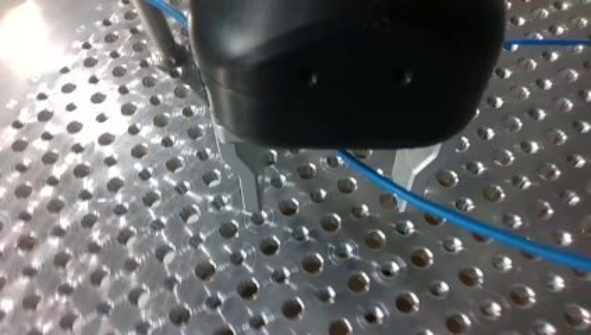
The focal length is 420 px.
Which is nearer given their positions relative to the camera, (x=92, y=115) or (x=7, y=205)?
(x=7, y=205)

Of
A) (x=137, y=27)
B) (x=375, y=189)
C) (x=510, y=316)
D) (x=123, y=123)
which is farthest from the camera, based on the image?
(x=137, y=27)

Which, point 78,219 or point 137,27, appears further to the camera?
point 137,27

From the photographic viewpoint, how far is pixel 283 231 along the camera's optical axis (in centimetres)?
18.5

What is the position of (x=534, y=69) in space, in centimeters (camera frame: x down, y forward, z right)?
(-5.7, 21.7, 11.9)

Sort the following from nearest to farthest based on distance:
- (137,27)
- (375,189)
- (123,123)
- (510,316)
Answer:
(510,316)
(375,189)
(123,123)
(137,27)

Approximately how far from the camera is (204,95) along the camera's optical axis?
222 millimetres

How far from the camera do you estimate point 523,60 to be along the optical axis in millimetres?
220

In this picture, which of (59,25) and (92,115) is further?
(59,25)

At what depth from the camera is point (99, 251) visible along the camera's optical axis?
0.185 metres

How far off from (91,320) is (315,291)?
0.300 feet

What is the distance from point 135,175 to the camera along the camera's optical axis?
0.203 meters

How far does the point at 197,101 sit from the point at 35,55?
0.349ft

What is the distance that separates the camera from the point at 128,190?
199 millimetres

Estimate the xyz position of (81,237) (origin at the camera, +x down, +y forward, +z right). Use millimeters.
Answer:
(25, 189, -97)

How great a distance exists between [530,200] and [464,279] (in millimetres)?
48

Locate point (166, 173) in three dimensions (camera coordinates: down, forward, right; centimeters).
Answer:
(-0.3, 20.2, -6.4)

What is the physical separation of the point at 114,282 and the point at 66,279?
0.022 m

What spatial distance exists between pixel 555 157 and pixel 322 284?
0.121 metres

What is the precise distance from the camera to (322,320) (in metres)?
0.166

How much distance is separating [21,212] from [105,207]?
0.040 m

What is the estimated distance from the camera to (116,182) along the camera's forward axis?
20.2cm

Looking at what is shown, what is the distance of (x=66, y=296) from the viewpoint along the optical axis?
0.177 meters
